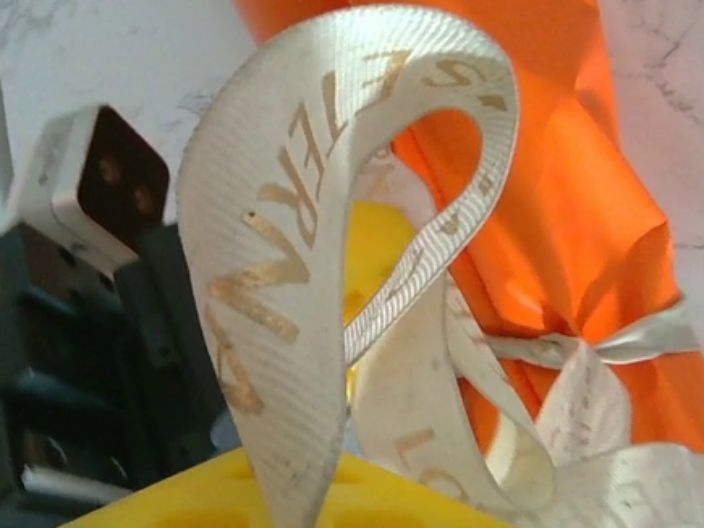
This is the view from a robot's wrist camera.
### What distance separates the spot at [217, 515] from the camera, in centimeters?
Looks like 7 cm.

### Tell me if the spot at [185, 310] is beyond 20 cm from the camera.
No.

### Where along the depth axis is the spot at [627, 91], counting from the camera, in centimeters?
It's roughly 22 cm from the lens.

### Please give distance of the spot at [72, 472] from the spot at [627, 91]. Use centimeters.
Approximately 21 cm.

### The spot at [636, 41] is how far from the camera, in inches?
Close to 9 in.

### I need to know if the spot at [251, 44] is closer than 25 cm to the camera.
No.

